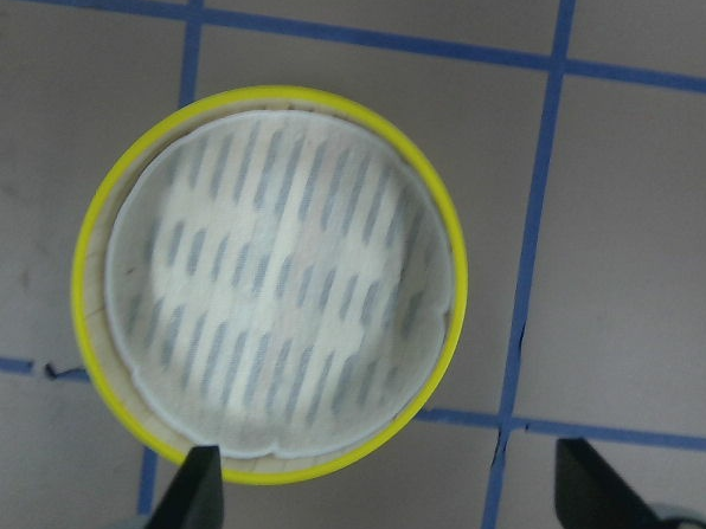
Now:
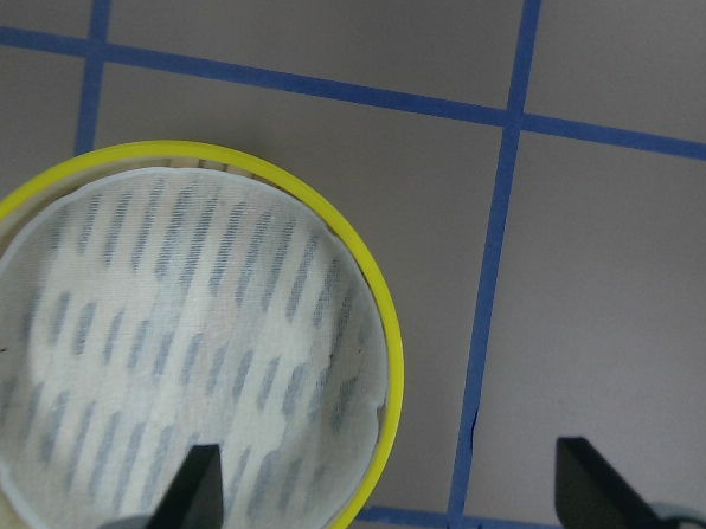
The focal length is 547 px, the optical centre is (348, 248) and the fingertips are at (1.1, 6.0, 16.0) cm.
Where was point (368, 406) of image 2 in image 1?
[434, 314]
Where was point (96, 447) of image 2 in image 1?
[207, 352]
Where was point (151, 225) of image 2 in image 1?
[250, 162]
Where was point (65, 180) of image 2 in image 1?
[182, 125]
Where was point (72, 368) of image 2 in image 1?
[187, 286]
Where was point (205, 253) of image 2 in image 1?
[295, 186]
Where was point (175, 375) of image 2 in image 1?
[271, 291]
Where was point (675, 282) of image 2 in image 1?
[702, 209]
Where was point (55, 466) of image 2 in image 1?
[174, 368]
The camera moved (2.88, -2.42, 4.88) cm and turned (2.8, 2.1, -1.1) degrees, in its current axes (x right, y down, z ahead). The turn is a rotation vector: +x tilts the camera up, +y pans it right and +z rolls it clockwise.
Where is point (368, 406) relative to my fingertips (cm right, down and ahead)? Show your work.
Match in image 1: (434, 314)
Lens distortion: small
Without the rotation = (434, 314) rotated by (-2.8, -2.1, 1.1) degrees = (413, 342)
Shift in y = 342 − 406 = -64 px
Pixels from centre = 342 − 248 = 94 px
Depth = (focal length × move down − pixels from centre × move ahead) ÷ shift = (547 × (-2.42) − 94 × 4.88) ÷ (-64) = (-1323.74 − 458.72) ÷ (-64) = -1782.46 ÷ (-64) = 27.9 cm
Right of the camera = (x − centre x) × depth ÷ focal length = (368 − 348) × 27.9 ÷ 547 = 1.0 cm
Down from the camera = (y − centre y) × depth ÷ focal length = (406 − 248) × 27.9 ÷ 547 = 8.1 cm
From the fingertips = (right, down, depth) − fingertips = (1.0, 8.1, 27.9) − (1.1, 6.0, 16.0) = (-0.1, 2.1, 11.9) cm
Would closing now pinch that exact spot? no
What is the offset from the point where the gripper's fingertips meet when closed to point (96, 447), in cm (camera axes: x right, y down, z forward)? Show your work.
Match in image 1: (207, 352)
Lens distortion: small
Without the rotation = (207, 352) rotated by (-2.8, -2.1, 1.1) degrees = (182, 378)
Shift in x = 182 − 96 = 86 px
Pixels from centre = 182 − 348 = -166 px
Depth = (focal length × move right − pixels from centre × move ahead) ÷ shift = (547 × 2.88 − (-166) × 4.88) ÷ 86 = (1575.36 − (-810.08)) ÷ 86 = 2385.44 ÷ 86 = 27.7 cm
Right of the camera = (x − centre x) × depth ÷ focal length = (96 − 348) × 27.7 ÷ 547 = -12.8 cm
Down from the camera = (y − centre y) × depth ÷ focal length = (447 − 248) × 27.7 ÷ 547 = 10.1 cm
From the fingertips = (right, down, depth) − fingertips = (-12.8, 10.1, 27.7) − (1.1, 6.0, 16.0) = (-13.9, 4.1, 11.7) cm
Would closing now pinch that exact spot? no
